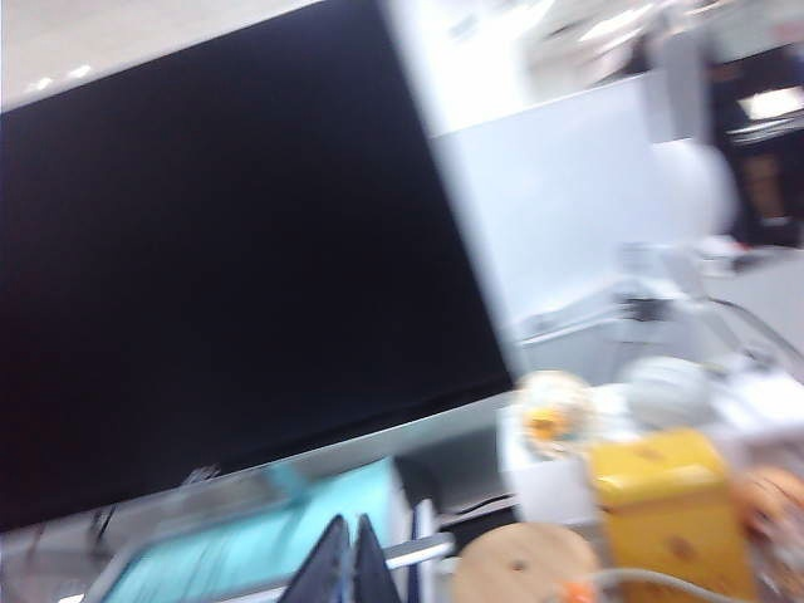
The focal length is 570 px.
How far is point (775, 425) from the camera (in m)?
0.41
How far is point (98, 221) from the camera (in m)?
0.40
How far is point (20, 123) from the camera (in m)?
0.38
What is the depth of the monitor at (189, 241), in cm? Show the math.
Actual span ≈ 29.9 cm
Opposite edges: (135, 67), (258, 463)
Apparent span = √((258 − 135)² + (463 − 67)²) = 415 px
Depth = focal length × actual span ÷ apparent span = 570 × 29.9 ÷ 415 = 41.1 cm
